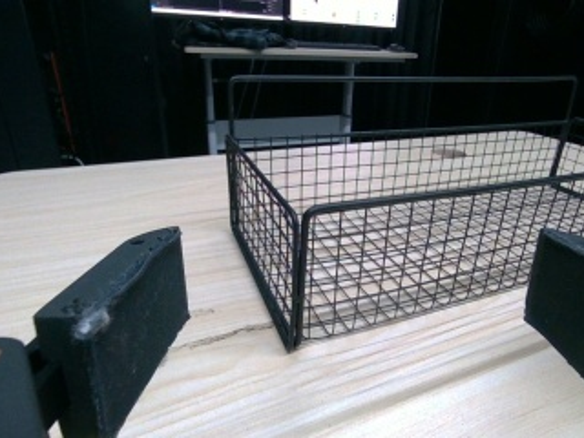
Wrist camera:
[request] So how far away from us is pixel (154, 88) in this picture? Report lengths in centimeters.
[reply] Maybe 167.0 centimeters.
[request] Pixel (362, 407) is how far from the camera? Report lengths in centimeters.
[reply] I'd say 17.5 centimeters.
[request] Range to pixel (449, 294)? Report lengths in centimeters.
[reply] Depth: 25.0 centimeters.
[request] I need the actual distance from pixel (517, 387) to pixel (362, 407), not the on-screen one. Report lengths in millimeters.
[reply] approx 78 millimeters
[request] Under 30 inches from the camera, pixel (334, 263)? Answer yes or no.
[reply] yes
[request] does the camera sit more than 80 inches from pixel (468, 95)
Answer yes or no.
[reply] no
